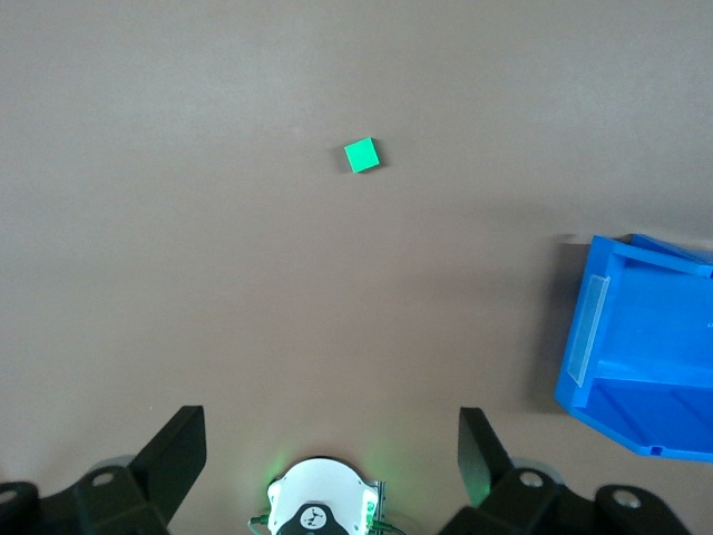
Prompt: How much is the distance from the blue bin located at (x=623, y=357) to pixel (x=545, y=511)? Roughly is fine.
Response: around 64 centimeters

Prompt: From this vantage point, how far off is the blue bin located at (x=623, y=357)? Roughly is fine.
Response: around 63 centimeters

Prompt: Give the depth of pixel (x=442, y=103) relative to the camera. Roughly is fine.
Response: around 55 centimeters

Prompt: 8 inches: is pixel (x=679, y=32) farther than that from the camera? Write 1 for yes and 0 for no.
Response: 1

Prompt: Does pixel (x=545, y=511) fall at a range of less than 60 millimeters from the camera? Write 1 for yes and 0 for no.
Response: 0

